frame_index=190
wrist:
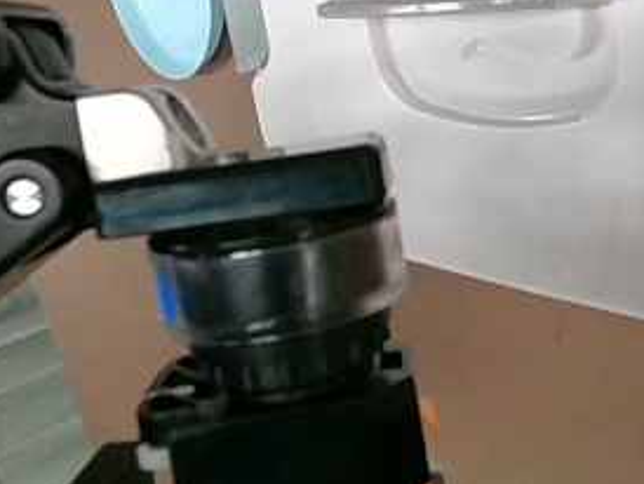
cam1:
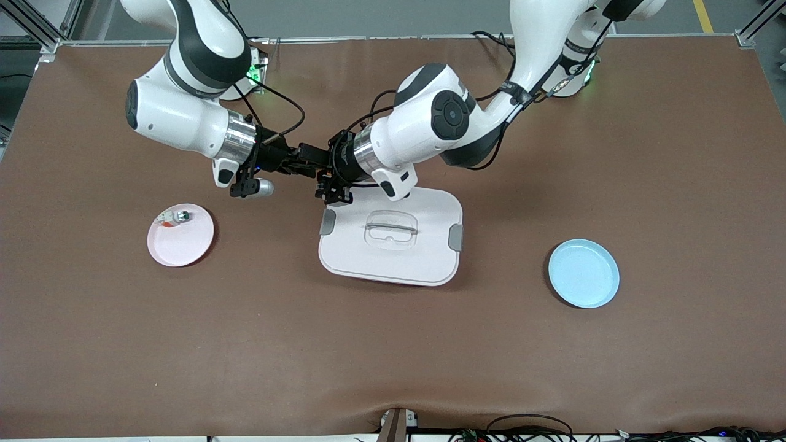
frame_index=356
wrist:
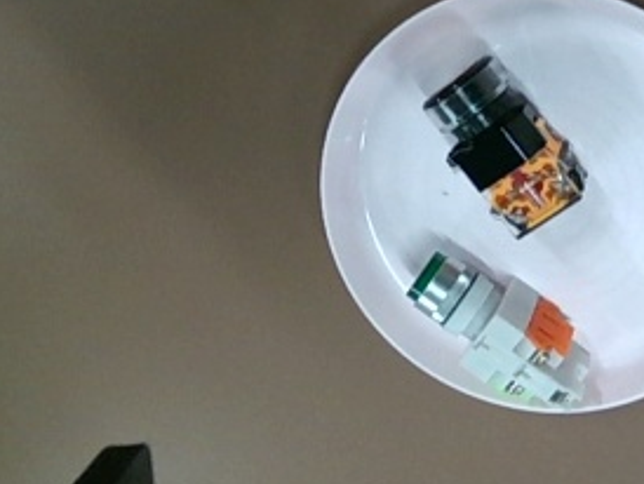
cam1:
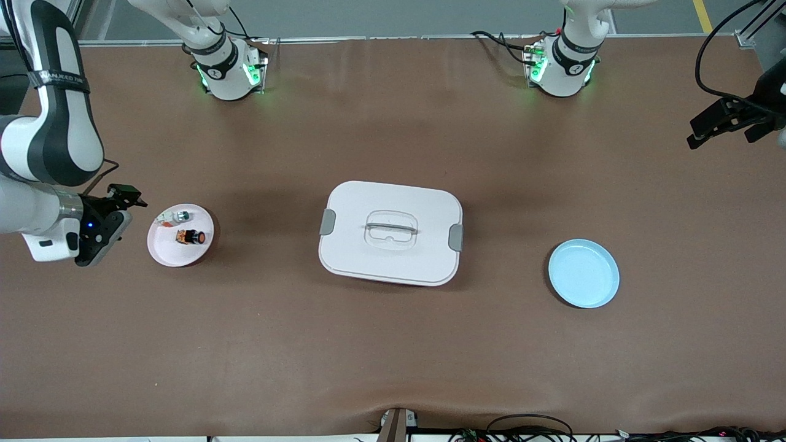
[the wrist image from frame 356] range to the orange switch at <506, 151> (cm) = 34.4
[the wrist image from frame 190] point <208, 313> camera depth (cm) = 10.0
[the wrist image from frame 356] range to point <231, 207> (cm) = 43.8
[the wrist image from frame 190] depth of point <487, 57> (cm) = 32.9
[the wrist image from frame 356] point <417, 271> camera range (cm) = 41.0
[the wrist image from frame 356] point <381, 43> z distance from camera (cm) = 36.3
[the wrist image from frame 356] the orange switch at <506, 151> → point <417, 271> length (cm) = 8.5
